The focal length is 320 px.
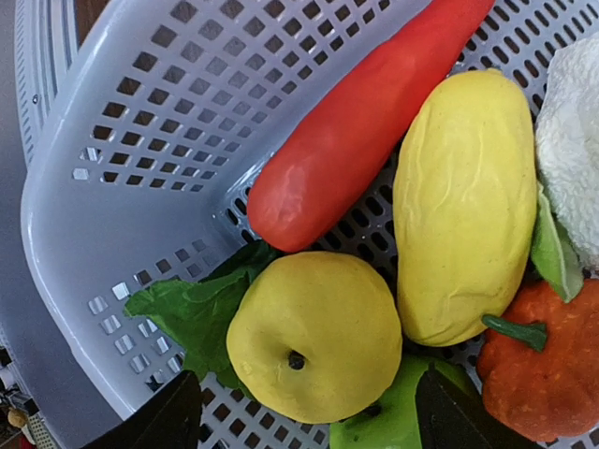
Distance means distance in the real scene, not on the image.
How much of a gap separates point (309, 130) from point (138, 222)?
0.09 meters

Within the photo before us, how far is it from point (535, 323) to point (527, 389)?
0.03m

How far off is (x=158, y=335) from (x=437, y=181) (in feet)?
0.43

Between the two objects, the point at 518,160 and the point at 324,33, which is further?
the point at 324,33

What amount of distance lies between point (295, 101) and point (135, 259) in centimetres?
11.1

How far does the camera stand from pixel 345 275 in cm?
11.8

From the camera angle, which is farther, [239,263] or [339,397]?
[239,263]

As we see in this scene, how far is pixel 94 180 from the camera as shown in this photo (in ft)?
0.36

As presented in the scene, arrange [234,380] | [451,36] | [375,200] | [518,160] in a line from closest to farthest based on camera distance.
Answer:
[518,160], [451,36], [234,380], [375,200]

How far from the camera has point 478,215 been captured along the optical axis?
96mm

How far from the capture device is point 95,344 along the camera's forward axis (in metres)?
0.10

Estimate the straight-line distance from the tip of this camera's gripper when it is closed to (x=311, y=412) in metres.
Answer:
0.03

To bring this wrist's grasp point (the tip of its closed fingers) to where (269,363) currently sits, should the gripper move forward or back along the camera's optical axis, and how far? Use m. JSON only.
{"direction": "forward", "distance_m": 0.018}

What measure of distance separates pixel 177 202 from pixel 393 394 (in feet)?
0.47

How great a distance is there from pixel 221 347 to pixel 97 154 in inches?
3.87

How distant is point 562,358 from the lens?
0.08m

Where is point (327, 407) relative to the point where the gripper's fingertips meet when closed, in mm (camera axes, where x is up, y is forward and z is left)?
(-16, 14, -7)

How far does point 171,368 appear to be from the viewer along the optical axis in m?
0.12

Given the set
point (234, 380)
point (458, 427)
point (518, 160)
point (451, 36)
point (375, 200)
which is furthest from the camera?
point (375, 200)

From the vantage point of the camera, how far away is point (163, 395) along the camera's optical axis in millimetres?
76

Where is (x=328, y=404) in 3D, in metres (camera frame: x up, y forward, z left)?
(-0.069, 0.106, -0.009)

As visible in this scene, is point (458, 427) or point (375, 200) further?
point (375, 200)

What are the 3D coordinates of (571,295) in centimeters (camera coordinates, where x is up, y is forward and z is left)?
(-2.8, 9.1, -10.5)

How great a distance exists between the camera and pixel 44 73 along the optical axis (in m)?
0.22

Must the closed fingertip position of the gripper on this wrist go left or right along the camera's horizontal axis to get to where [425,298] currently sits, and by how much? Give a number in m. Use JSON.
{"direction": "right", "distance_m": 0.045}

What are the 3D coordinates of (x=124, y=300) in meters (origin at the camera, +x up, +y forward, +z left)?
(-0.035, 0.124, 0.081)

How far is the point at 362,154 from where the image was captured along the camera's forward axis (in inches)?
4.94
